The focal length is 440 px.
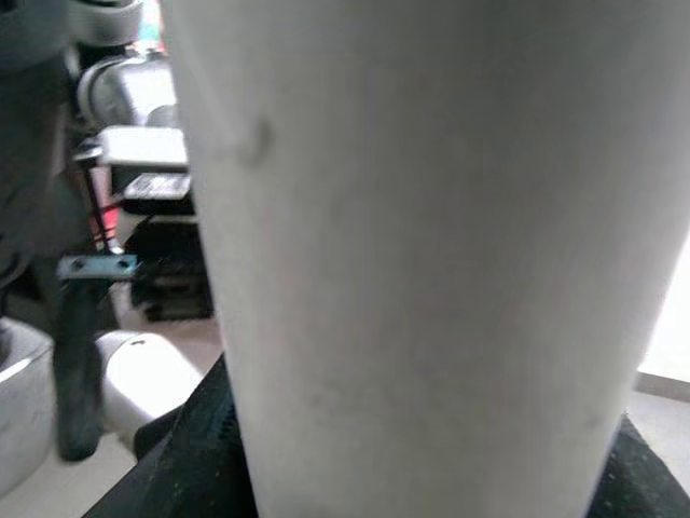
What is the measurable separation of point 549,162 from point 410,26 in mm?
18

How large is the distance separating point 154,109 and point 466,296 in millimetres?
258

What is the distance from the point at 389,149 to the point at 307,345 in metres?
0.03

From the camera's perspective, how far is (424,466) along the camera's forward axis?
0.06m

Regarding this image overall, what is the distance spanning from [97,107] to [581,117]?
32.3cm

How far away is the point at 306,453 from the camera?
60 mm

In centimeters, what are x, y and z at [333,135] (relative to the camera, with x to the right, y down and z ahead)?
(-0.1, -1.2, 4.3)

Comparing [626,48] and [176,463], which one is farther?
[176,463]

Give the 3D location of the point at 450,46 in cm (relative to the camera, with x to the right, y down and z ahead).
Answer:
(0.9, -1.8, 3.8)

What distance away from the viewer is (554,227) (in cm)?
4.4

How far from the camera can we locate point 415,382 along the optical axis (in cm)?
5.2

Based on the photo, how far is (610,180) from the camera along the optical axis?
0.144 ft

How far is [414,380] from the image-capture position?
0.171 feet

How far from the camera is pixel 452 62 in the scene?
0.04m

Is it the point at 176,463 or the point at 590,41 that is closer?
the point at 590,41

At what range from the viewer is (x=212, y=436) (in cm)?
6.5

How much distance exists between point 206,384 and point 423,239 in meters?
0.05

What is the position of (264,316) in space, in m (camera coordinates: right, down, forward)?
(-0.010, 0.008, 0.055)

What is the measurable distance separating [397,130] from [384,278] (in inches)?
0.62

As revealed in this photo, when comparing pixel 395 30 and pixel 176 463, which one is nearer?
pixel 395 30

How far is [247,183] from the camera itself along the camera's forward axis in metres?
0.05
